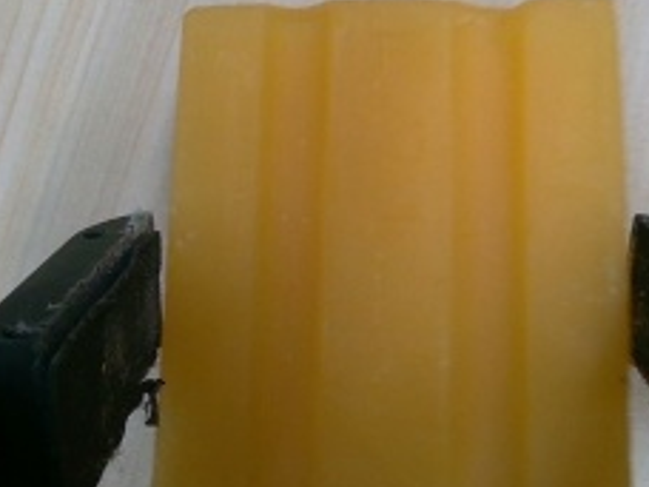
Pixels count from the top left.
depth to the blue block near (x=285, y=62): Blue block not visible.
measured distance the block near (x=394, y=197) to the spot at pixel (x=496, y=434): 3.3 centimetres.
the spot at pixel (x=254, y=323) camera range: 8.3 centimetres.
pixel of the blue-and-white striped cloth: No blue-and-white striped cloth in this image.
